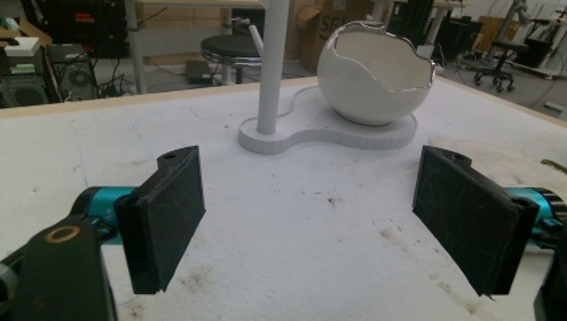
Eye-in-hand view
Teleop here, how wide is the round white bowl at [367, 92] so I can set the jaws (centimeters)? roughly 12.5 cm
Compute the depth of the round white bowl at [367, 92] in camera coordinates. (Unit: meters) roughly 0.311 m
